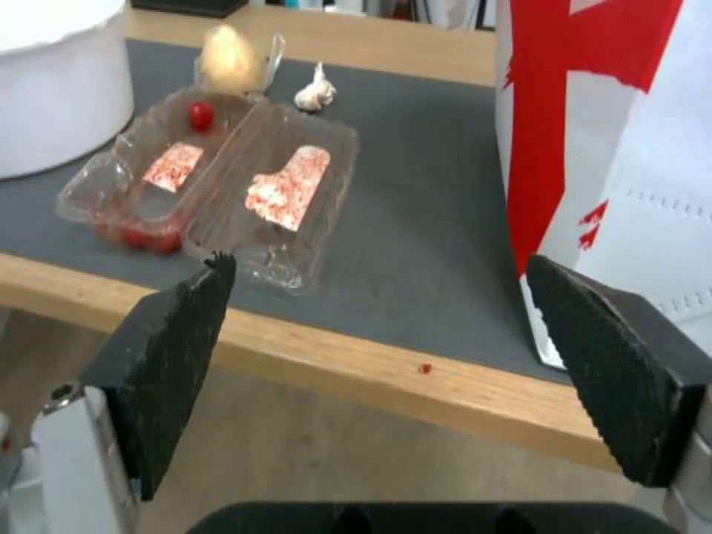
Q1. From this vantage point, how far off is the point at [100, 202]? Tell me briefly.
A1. 30.0 centimetres, roughly.

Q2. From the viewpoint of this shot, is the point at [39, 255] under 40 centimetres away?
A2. yes

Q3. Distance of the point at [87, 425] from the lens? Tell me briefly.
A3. Roughly 6.4 centimetres from the viewpoint.

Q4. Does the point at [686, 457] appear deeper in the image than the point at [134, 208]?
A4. no

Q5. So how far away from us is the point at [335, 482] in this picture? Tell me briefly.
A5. About 97.8 centimetres.

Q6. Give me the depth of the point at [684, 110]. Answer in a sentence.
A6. It's roughly 15.9 centimetres from the lens.

